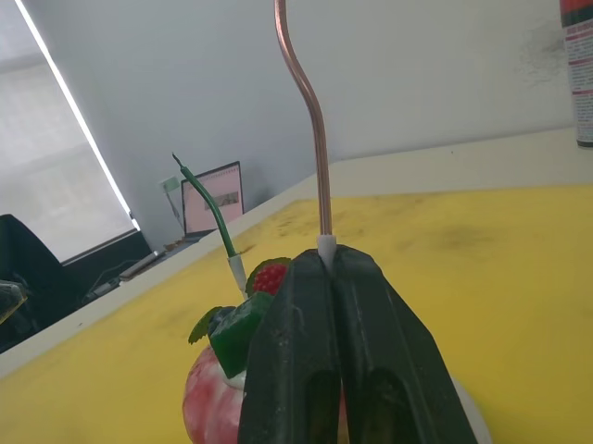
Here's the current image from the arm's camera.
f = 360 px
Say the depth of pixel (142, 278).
55.9 centimetres

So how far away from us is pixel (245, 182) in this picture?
120.8 centimetres

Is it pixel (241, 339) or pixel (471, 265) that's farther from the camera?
pixel (471, 265)

